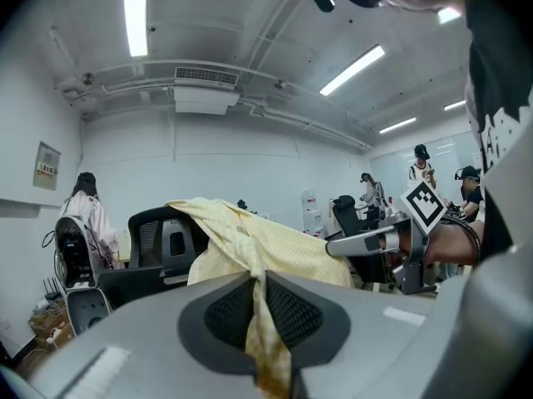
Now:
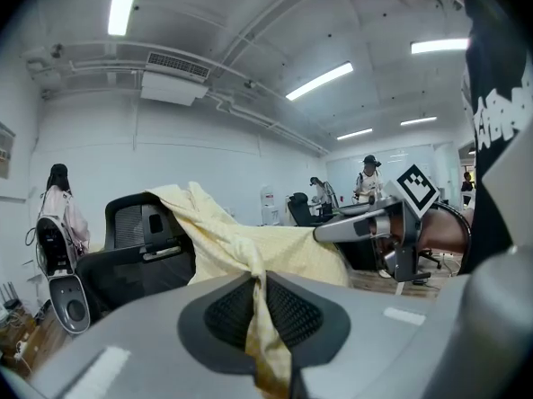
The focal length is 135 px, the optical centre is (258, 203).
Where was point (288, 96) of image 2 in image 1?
[321, 92]
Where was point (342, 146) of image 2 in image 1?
[385, 139]
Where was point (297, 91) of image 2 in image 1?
[331, 84]
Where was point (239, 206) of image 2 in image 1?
[280, 211]
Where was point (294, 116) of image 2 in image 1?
[331, 112]
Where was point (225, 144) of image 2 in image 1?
[262, 149]
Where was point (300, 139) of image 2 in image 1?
[340, 137]
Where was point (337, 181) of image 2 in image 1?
[384, 179]
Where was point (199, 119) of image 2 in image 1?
[234, 127]
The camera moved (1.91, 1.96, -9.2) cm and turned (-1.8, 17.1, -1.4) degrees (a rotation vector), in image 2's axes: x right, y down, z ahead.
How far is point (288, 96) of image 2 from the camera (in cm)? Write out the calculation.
Match in image 1: (321, 92)
Lens distortion: too large to triangulate
Depth by eye: about 203.8 cm
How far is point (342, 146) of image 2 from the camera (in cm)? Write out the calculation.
Match in image 1: (385, 139)
Lens distortion: too large to triangulate
Depth by eye: about 498.6 cm
